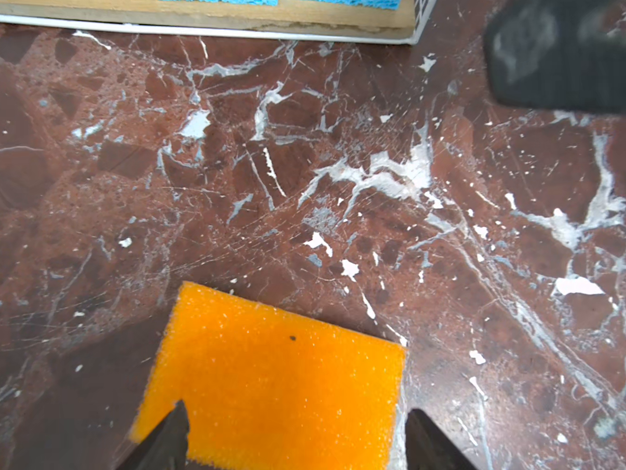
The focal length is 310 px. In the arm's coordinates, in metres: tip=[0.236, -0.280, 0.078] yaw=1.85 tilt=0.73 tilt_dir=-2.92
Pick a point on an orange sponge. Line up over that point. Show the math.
Orange sponge: pixel (286, 385)
Spot straight below the gripper: (287, 397)
Error right in the picture: about 0.000 m
Error up in the picture: about 0.005 m
Picture right, in the arm's axes = (cos(yaw), sin(yaw)) = (cos(1.85), sin(1.85)) = (-0.276, 0.961)
Picture up, in the arm's axes = (-sin(yaw), cos(yaw)) = (-0.961, -0.276)
Move = error right * picture right + error up * picture up = 0.000 * (-0.276, 0.961) + 0.005 * (-0.961, -0.276) = (-0.005, -0.001) m
New position = tip + move = (0.236, -0.280) + (-0.005, -0.001) = (0.231, -0.281) m
Length of the move = sqrt((-0.005)^2 + (-0.001)^2) = 0.005 m
Lined up already (within 0.02 m)? 0.005 < 0.02, so yes
